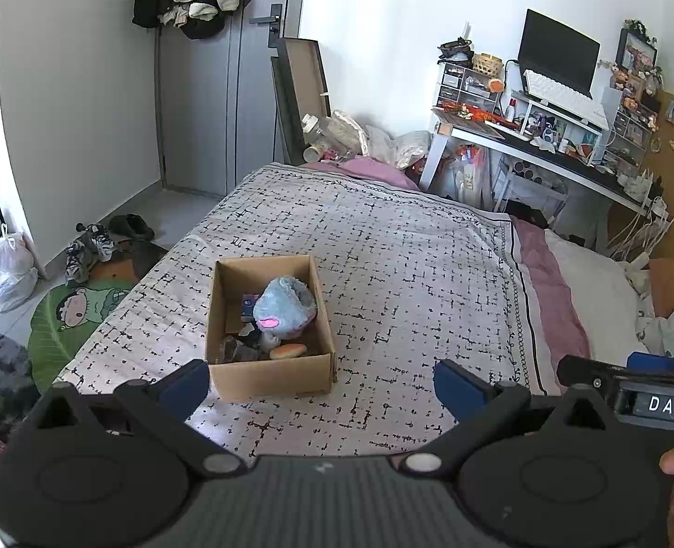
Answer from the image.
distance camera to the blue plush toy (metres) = 0.44
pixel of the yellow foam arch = Not in the image.
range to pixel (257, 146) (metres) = 1.53
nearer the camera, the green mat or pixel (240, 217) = pixel (240, 217)
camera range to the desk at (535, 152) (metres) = 0.87
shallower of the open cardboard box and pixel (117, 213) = open cardboard box
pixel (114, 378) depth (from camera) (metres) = 0.40
